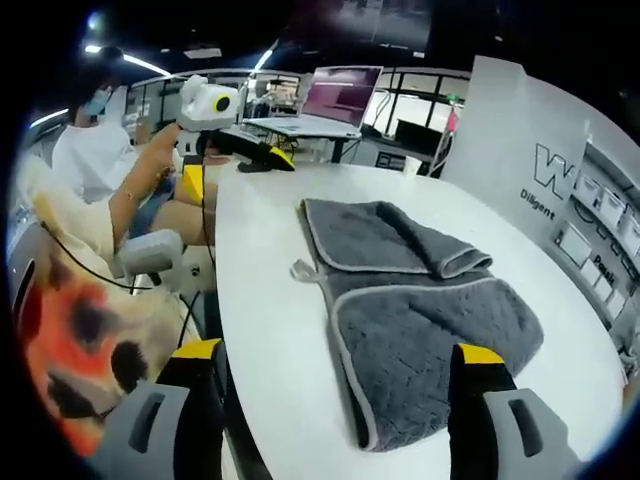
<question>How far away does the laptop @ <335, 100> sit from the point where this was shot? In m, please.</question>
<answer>0.598 metres</answer>
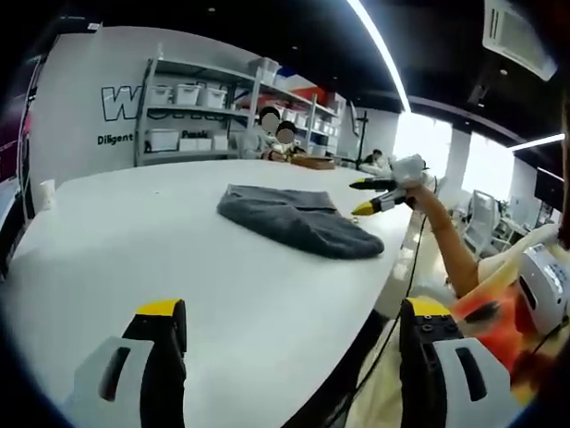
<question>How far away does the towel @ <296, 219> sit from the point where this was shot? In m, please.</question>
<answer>0.377 metres</answer>
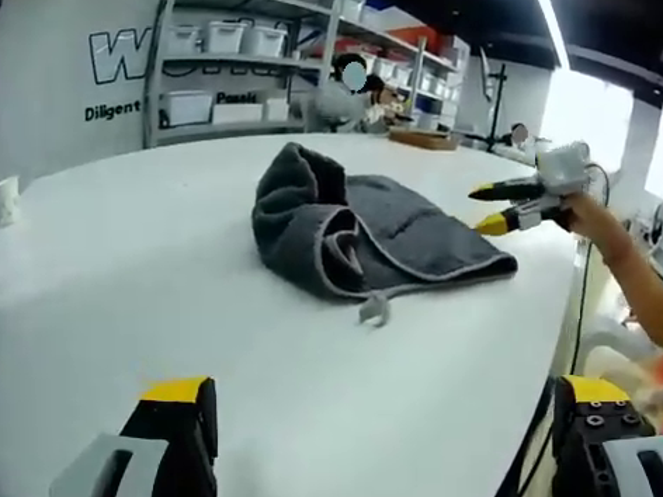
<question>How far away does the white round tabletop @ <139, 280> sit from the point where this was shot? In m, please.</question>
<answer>0.254 metres</answer>
